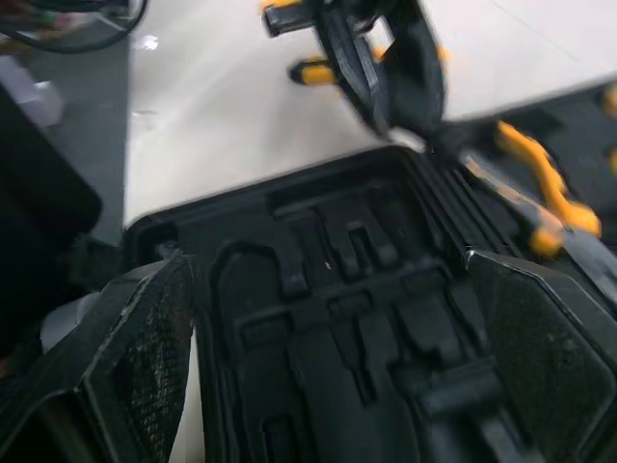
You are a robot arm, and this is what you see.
What's the camera depth reading for the spot at pixel (x=227, y=100)?
A) 1.104 meters B) 0.511 meters C) 0.348 meters D) 0.751 meters
C
camera to the spot at pixel (x=429, y=399) distance pls
A) 0.020 meters B) 0.081 meters C) 0.040 meters D) 0.161 meters
D
Is the spot at pixel (x=288, y=215) further back in the scene than the spot at pixel (x=595, y=336)?
A) Yes B) No
A
How much greater is the camera distance to the spot at pixel (x=242, y=70) than to the spot at pixel (x=214, y=422)?
A) 0.448 meters B) 0.211 meters
B
So how far away from us is the spot at pixel (x=540, y=245) in this picture?
A) 0.189 meters B) 0.068 meters C) 0.114 meters
A
